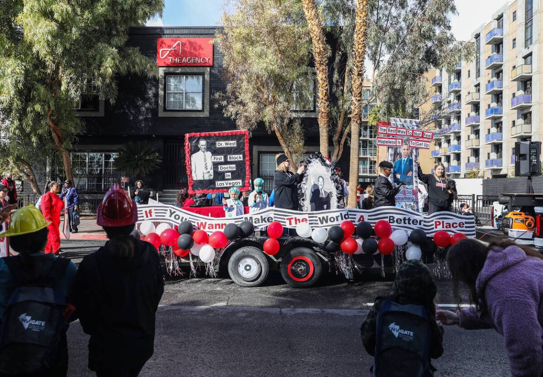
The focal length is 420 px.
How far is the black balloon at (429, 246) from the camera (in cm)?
685.2
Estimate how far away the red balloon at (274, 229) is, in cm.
693.0
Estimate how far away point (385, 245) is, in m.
6.770
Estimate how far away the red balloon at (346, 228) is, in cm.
688.3
